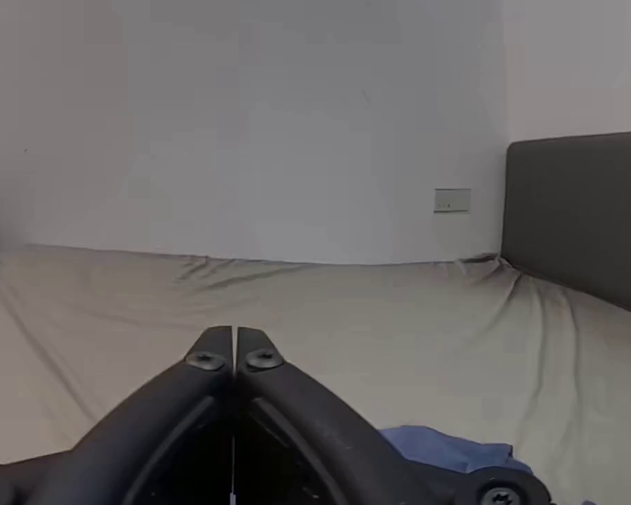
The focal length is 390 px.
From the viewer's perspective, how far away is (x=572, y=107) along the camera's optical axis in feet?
3.996

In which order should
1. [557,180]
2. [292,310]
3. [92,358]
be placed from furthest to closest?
[557,180] → [292,310] → [92,358]

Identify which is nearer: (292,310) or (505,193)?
(292,310)

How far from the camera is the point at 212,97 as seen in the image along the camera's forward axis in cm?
135.6

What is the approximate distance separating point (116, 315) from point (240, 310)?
1.041 ft

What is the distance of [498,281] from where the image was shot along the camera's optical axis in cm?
137.9

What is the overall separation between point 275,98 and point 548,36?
1.152m

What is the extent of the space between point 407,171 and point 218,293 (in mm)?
898

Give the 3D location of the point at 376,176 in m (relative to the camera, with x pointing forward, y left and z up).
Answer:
(1.538, -0.248, 0.293)

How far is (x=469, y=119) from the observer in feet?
5.128

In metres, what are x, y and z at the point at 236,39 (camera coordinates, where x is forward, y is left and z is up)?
(1.323, 0.285, 0.810)

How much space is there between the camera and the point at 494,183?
1640 millimetres

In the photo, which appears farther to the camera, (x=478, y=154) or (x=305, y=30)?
(x=478, y=154)

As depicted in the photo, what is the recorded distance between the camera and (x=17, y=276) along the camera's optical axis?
38.28 inches

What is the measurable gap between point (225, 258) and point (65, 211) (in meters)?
0.674

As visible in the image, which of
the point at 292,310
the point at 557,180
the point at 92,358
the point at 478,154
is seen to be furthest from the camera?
the point at 478,154

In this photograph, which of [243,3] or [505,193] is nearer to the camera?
[243,3]

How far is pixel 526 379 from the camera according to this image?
28.10 inches

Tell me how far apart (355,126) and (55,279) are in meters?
1.206

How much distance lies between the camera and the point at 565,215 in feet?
4.130

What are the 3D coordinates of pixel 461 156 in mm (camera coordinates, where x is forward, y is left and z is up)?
(1590, -634, 376)

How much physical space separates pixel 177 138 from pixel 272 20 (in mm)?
602

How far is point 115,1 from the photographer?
3.900ft
